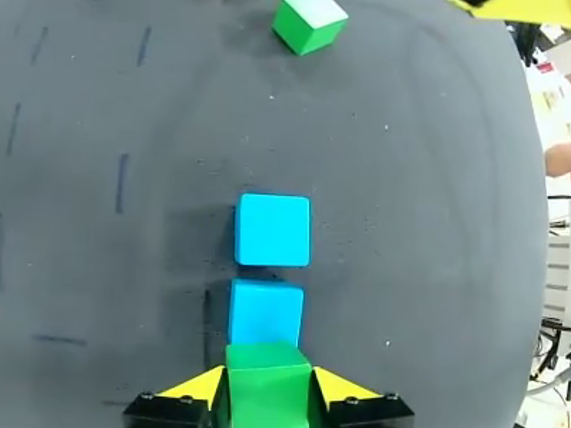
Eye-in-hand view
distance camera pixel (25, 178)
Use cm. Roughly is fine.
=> approx. 13 centimeters
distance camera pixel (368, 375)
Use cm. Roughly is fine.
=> approx. 16 centimeters
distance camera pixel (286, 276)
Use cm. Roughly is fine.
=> approx. 16 centimeters
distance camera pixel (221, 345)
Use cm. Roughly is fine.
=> approx. 14 centimeters
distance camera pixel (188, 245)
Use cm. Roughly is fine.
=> approx. 15 centimeters
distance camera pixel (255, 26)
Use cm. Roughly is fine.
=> approx. 17 centimeters
